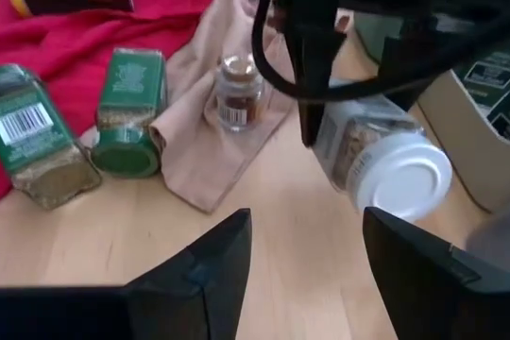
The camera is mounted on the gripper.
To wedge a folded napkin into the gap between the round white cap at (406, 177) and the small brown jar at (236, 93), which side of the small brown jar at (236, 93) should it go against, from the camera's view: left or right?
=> right
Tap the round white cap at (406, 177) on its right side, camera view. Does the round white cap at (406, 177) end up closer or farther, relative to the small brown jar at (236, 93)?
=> closer
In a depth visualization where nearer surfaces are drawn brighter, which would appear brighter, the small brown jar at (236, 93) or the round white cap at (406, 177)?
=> the round white cap
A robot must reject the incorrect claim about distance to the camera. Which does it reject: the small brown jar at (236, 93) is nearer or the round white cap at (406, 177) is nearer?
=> the small brown jar is nearer
